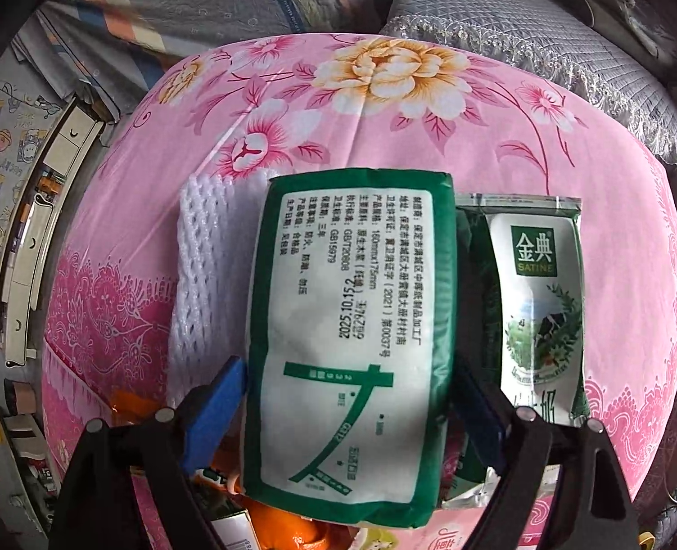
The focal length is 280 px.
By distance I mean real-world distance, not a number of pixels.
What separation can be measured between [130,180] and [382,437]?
306 mm

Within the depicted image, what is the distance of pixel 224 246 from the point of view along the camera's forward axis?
141 mm

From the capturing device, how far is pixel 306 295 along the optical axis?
9.6 centimetres

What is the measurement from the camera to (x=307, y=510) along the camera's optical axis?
0.259 ft

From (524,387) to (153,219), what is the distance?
0.28 m

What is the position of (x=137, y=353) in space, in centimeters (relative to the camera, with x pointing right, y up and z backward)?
(-15.7, -6.0, -16.7)

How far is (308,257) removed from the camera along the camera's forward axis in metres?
0.10

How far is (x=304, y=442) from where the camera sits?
3.35 inches

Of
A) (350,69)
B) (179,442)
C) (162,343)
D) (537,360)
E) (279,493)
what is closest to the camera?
(179,442)

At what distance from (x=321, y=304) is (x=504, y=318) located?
0.260ft

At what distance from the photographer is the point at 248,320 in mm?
102

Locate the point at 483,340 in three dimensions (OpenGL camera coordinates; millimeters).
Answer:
(65, -29, -110)

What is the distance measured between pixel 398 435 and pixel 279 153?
0.18 metres

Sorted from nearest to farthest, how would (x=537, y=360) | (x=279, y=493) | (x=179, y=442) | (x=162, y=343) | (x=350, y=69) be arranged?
(x=179, y=442) < (x=279, y=493) < (x=537, y=360) < (x=162, y=343) < (x=350, y=69)

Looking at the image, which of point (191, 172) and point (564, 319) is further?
point (191, 172)

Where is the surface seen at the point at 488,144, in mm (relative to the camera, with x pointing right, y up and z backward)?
(102, 91, -155)

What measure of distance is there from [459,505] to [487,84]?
291 millimetres

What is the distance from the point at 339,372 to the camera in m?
0.09

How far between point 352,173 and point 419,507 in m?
0.13

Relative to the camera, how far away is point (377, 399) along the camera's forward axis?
8.4cm

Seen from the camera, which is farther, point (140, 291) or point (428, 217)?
point (140, 291)

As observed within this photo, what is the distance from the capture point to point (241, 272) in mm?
138
